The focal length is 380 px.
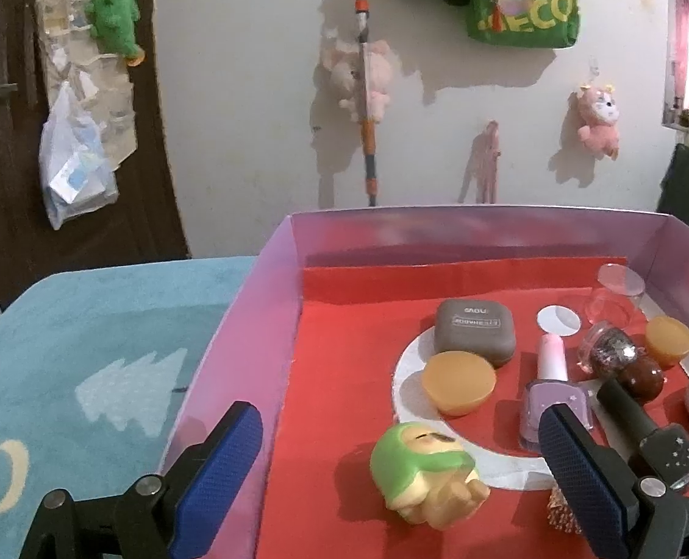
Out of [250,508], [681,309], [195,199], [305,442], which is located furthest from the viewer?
[195,199]

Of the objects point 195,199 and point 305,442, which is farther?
point 195,199

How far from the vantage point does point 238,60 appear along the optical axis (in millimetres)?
996

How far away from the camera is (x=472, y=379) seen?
17.7 centimetres

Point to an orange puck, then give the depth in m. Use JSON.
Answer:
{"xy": [458, 382], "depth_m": 0.178}

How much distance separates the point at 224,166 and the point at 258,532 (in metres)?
1.217

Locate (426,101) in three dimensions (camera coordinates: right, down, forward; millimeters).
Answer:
(229, -540, 1023)

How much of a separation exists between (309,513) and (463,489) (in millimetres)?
68

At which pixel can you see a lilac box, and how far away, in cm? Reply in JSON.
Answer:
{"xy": [231, 354], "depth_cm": 15.2}

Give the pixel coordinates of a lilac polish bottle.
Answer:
(554,397)

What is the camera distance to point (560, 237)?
0.809ft

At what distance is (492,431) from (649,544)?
0.132 meters

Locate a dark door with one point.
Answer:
[5,98]

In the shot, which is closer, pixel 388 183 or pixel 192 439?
pixel 192 439

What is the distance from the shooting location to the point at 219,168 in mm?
1186

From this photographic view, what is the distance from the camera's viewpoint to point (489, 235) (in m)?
0.251

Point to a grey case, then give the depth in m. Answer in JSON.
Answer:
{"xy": [476, 330], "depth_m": 0.206}

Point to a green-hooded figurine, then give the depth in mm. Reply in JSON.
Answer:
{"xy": [429, 473], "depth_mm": 116}

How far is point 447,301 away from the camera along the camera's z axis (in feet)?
0.759

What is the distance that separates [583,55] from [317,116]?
34.48 inches

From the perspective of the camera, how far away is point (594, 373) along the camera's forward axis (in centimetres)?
18.3

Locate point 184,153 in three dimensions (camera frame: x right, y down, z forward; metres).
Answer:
(-0.559, -0.432, 1.163)

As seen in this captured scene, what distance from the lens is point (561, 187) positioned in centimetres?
111.0
